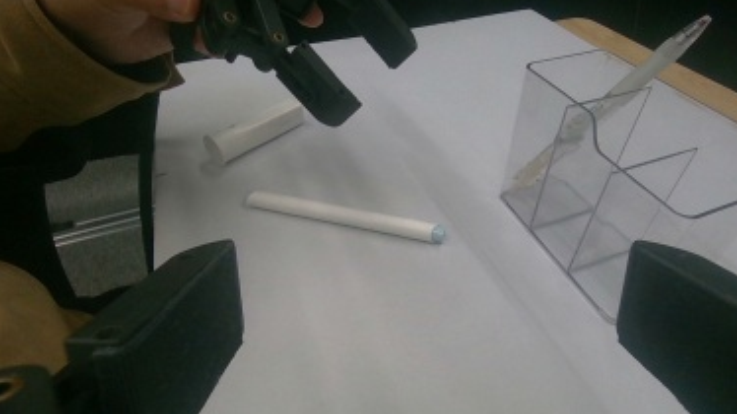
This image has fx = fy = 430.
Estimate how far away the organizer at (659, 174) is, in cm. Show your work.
Physical size ≈ 13.8 cm
Edges: (522, 89), (722, 255)
Size in the image = sqrt((722 - 522)^2 + (255 - 89)^2) = 260 px
Distance = focal length * physical size / size in the image = 430 * 13.8 / 260 = 22.8 cm
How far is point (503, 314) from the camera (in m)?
0.251
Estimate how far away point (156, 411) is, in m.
0.062
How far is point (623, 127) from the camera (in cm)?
25.8
